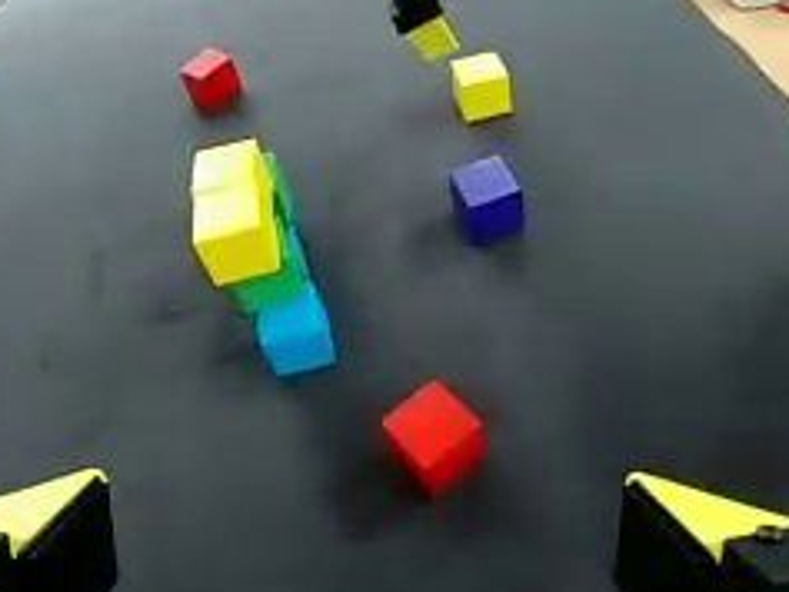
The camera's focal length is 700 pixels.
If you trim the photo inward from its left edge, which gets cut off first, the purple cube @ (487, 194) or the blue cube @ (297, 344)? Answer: the blue cube
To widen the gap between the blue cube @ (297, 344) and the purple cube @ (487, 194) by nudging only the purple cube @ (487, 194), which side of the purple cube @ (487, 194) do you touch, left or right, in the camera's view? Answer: left
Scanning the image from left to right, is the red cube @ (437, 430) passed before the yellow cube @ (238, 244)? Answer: no
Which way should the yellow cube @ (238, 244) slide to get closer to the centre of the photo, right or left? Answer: right
